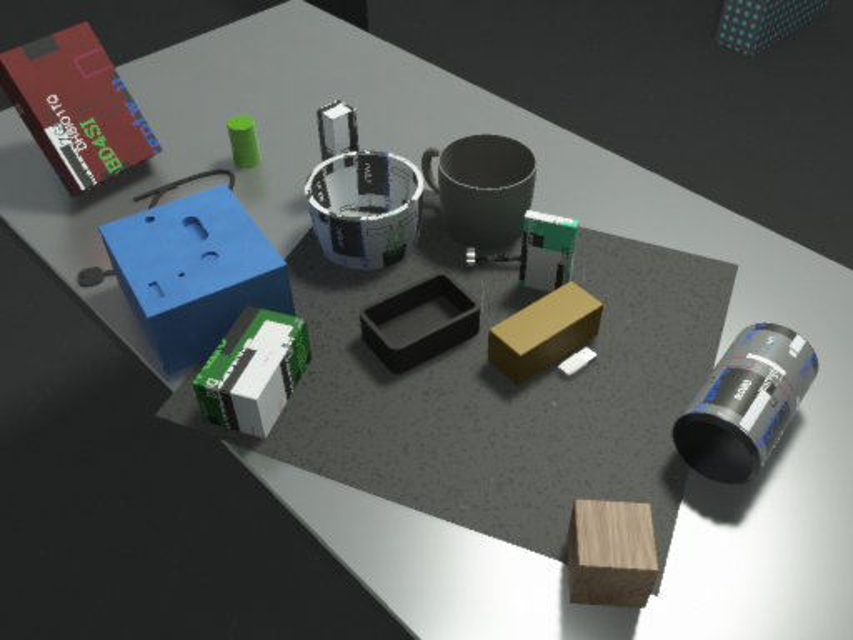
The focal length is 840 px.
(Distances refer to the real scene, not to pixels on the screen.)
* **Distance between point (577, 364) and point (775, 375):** 15.6 cm
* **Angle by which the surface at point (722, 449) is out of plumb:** 0°
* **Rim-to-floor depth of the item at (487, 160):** 7.0 cm
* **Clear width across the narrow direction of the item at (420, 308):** 5.2 cm
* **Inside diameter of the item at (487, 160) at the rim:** 9.1 cm
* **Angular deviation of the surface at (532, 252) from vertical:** 0°
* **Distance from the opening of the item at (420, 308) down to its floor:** 2.6 cm
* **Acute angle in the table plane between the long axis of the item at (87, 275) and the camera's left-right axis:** 17°
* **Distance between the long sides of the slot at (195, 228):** 1.5 cm
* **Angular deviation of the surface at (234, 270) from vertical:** 90°
